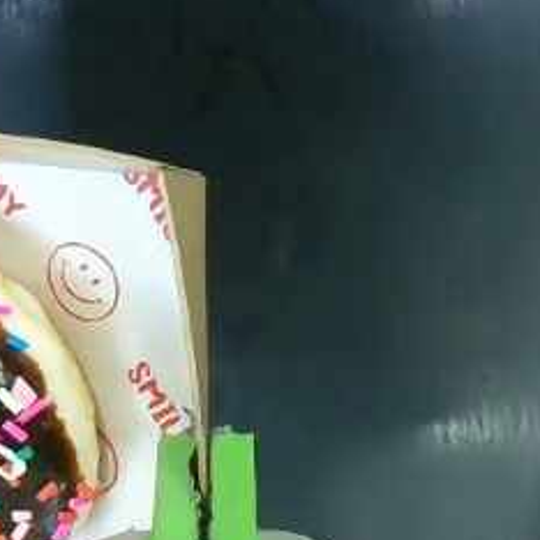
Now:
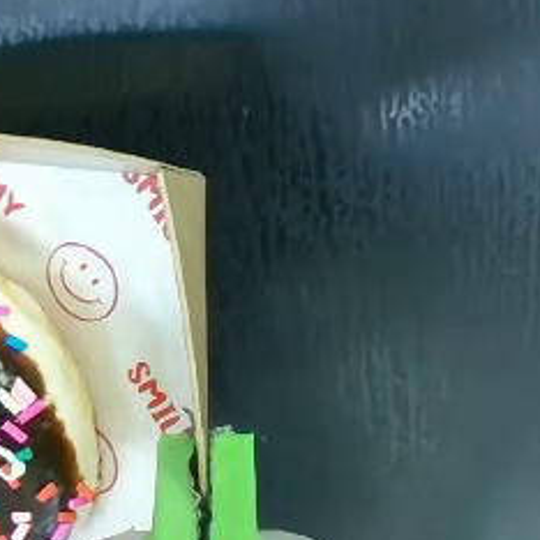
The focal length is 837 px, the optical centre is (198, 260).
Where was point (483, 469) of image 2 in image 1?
[491, 160]
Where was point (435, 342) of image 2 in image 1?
[436, 36]
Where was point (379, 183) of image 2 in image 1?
out of view
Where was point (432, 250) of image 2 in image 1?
out of view
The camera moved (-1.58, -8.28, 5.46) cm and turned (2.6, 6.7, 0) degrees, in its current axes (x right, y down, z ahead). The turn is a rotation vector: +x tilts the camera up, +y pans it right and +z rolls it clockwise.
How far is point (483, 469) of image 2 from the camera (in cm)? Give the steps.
Same point in image 1: (491, 160)
Lens distortion: too large to triangulate
Estimated depth ≈ 23.1 cm
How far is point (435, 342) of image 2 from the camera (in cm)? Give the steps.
Same point in image 1: (436, 36)
Lens distortion: too large to triangulate
Estimated depth ≈ 21.5 cm
